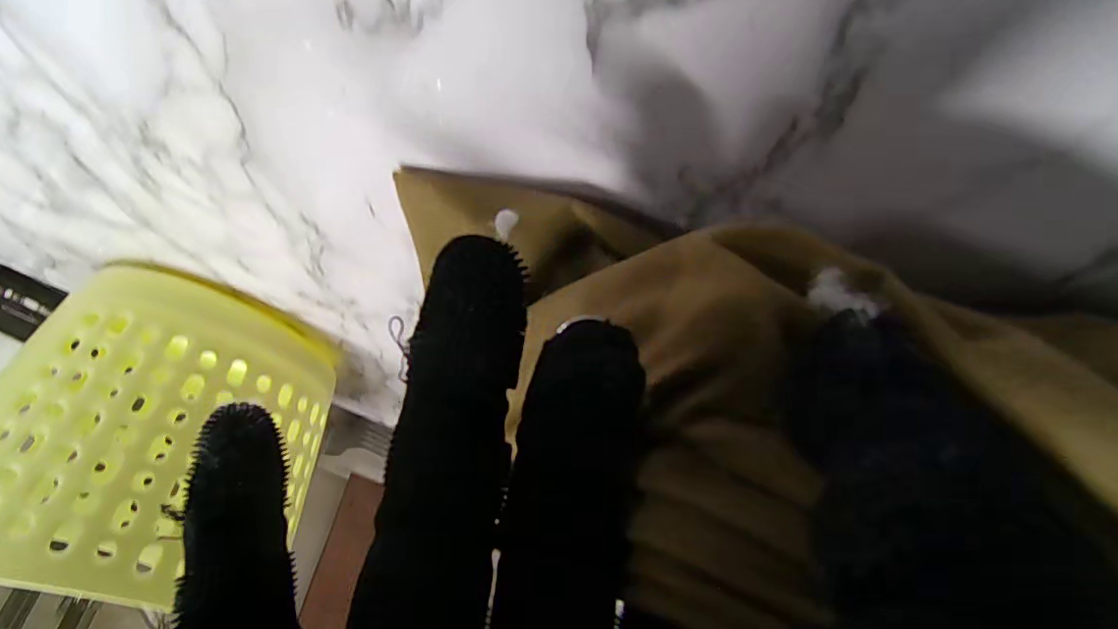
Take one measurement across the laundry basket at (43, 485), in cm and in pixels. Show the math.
Physical span ~ 17.7 cm
Edge pixels: (96, 597), (148, 267)
Apparent span = sqrt((148 - 96)**2 + (597 - 267)**2) = 334 px
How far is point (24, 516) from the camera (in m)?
0.244
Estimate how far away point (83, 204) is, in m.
0.268
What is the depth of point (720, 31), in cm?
11.3
